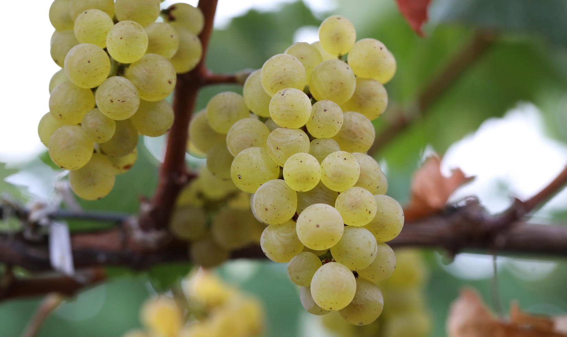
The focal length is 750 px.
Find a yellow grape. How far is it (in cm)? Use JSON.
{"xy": [70, 147], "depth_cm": 23.0}
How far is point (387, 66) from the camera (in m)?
0.247
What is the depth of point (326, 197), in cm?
22.1
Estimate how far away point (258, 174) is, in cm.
22.3
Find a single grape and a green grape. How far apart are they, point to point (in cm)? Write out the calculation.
Single grape: at (320, 226), depth ≈ 20.2 cm
Green grape: at (152, 76), depth ≈ 23.3 cm
Gap in the image plane ≈ 6.7 cm
Depth gap = 23.3 - 20.2 = 3.1 cm
Straight-line distance = √(gap in the image plane² + depth gap²) = √(6.7² + 3.1²) = 7.4 cm
